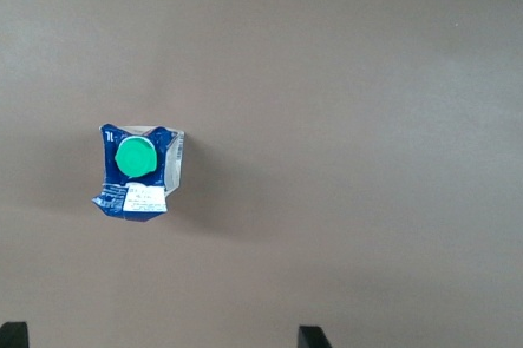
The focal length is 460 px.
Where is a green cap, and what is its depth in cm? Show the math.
Position in the image: (136, 156)
Edge pixels: (128, 137), (143, 175)
Span in the image = √((143 - 128)² + (175 - 137)²) = 41 px
Physical span ≈ 3.4 cm
Depth = focal length × physical span / span in the image = 460 × 3.4 / 41 = 38.1 cm
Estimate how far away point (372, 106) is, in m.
0.563
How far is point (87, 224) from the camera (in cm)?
58.1
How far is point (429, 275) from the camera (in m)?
0.580
